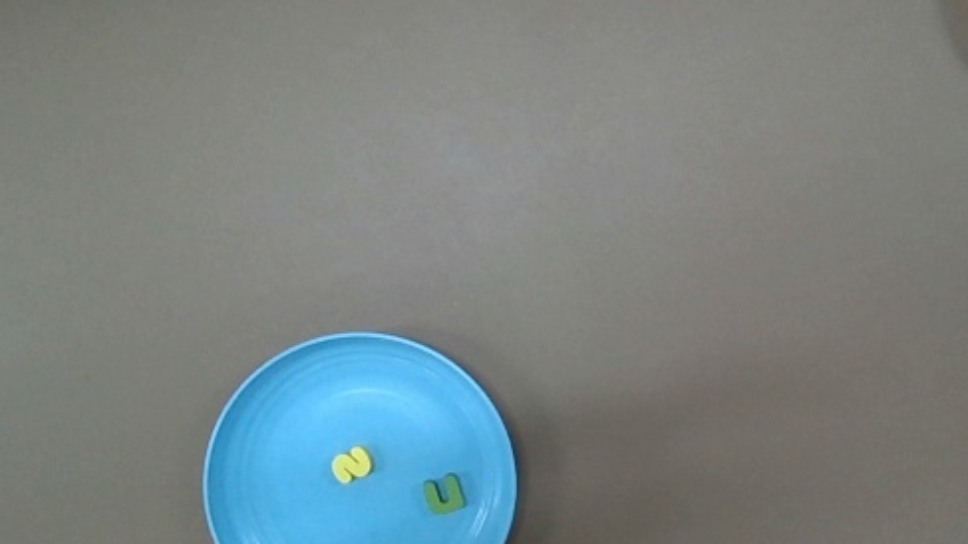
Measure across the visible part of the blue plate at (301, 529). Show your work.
True size ≈ 19.8 cm
Edge pixels: (205, 485), (515, 485)
Size in the image = 515 − 205 = 310 px
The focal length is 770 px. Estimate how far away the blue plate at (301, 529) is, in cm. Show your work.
Depth = focal length × true size / size in the image = 770 × 19.8 / 310 = 49.2 cm
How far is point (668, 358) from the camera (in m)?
0.520
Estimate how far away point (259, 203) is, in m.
0.503
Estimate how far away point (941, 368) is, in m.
0.530
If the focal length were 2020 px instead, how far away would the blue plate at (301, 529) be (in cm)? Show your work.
Depth = focal length × true size / size in the image = 2020 × 19.8 / 310 = 129.0 cm
